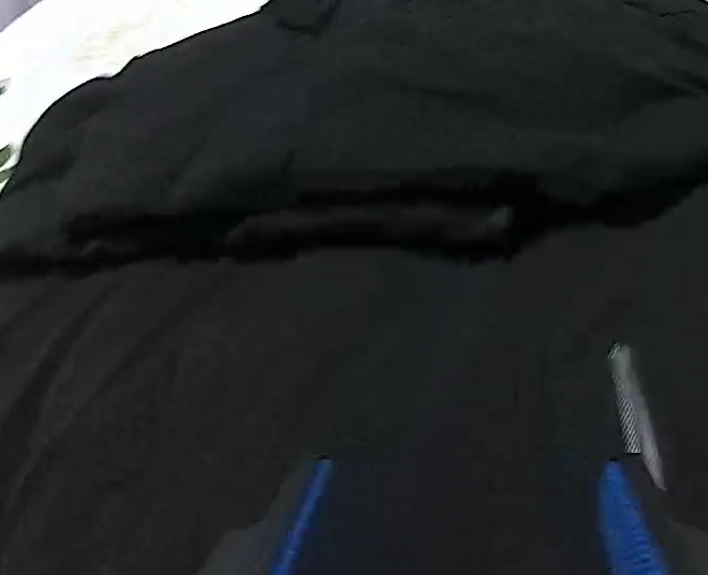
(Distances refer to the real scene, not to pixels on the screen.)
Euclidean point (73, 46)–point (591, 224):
77.6 cm
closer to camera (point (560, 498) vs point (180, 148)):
point (560, 498)
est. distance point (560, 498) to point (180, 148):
27.3 cm
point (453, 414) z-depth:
23.1 cm
